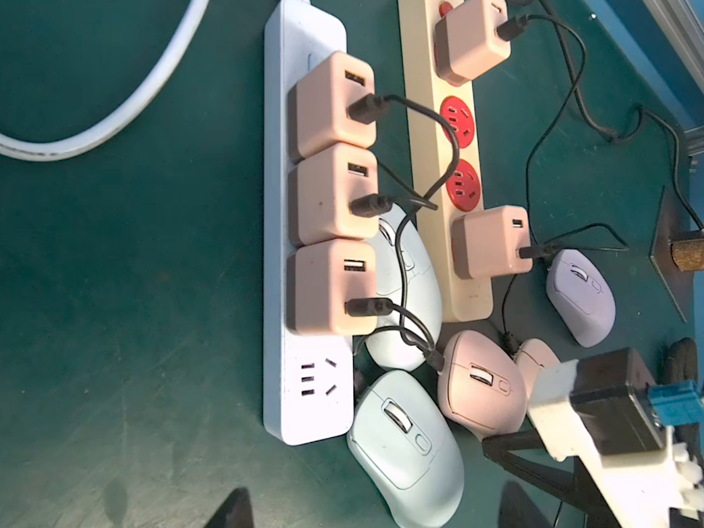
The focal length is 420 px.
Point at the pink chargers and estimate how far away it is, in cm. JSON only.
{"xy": [331, 287], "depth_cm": 18.0}
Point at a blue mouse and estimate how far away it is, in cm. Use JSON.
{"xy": [404, 451], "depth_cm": 24.5}
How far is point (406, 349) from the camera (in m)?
0.264
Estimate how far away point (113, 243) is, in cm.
19.4
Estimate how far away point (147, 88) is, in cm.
19.8
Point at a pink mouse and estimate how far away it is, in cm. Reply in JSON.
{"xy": [482, 385], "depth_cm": 28.2}
